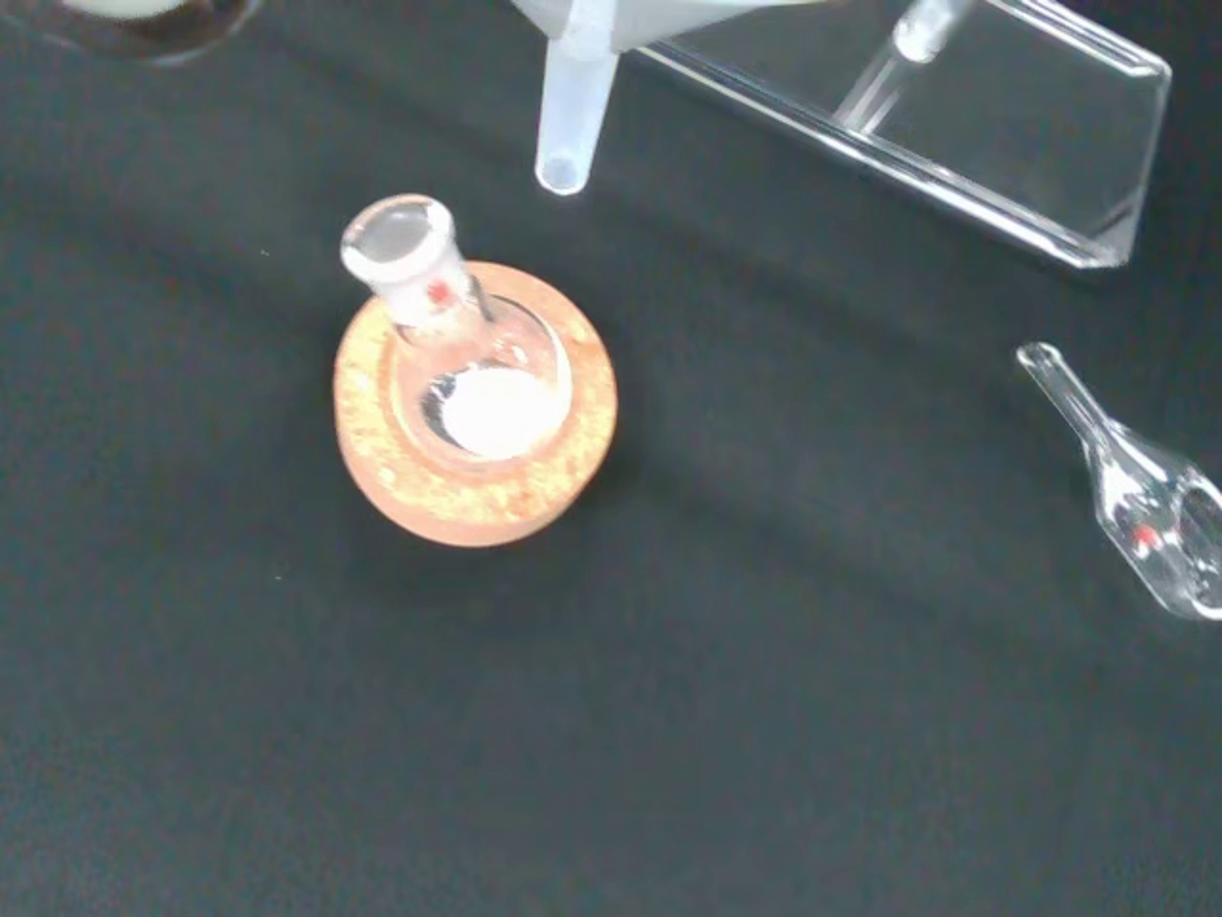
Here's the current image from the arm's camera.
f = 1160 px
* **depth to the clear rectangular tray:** 44 cm
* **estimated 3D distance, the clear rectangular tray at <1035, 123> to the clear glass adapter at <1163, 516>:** 15 cm
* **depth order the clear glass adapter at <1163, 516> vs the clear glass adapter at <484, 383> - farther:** The clear glass adapter at <1163, 516>
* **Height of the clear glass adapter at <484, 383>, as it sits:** 8 cm
